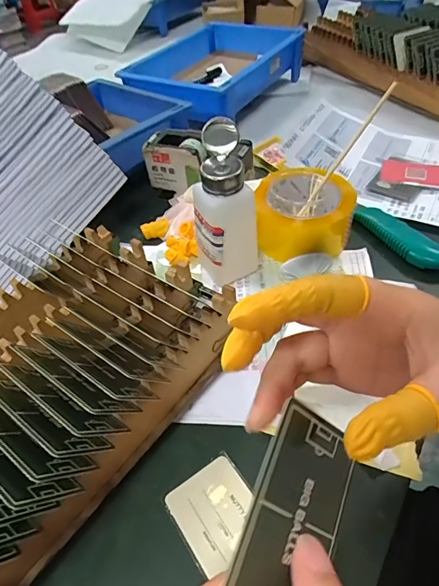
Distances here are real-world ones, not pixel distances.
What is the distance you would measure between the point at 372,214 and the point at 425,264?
0.092 metres

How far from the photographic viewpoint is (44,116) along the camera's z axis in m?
0.412

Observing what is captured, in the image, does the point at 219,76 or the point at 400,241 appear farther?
the point at 219,76

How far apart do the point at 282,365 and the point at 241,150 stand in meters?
0.342

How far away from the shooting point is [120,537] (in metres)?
0.275

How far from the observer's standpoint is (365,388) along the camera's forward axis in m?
0.221

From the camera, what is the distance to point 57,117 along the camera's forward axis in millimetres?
419

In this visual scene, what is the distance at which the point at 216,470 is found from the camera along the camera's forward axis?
0.305 meters

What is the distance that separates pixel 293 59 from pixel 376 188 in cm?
38.3

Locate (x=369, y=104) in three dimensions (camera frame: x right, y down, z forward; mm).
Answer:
(260, -326, 701)

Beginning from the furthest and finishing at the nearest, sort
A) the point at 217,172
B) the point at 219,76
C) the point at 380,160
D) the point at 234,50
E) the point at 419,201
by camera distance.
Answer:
1. the point at 234,50
2. the point at 219,76
3. the point at 380,160
4. the point at 419,201
5. the point at 217,172

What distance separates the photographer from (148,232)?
49.0cm

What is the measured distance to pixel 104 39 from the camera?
100.8 cm

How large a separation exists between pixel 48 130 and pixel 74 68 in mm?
631

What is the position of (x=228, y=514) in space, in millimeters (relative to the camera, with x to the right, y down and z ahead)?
(6, 156, 285)

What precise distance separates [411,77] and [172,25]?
0.668 metres

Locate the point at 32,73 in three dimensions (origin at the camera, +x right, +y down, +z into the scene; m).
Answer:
(-0.429, -0.505, 0.930)

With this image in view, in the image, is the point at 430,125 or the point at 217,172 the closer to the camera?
the point at 217,172

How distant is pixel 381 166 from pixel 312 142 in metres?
0.103

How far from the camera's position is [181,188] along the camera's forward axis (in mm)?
530

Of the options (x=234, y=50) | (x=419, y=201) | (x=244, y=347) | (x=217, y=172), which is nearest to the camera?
(x=244, y=347)

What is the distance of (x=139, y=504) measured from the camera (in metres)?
0.289

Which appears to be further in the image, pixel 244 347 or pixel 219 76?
pixel 219 76
